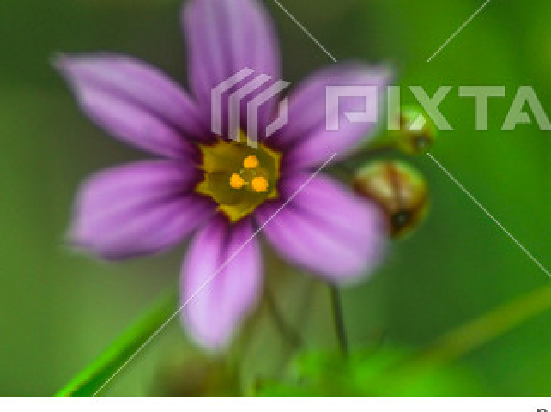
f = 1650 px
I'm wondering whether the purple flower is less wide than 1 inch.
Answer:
Yes
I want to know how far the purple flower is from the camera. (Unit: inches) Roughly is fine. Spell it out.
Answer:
Three inches
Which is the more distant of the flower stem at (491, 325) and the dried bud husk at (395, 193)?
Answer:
The flower stem
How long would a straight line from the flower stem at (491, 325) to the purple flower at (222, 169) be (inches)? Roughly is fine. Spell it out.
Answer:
One inch
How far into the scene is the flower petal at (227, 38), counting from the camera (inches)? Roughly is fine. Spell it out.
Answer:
Three inches
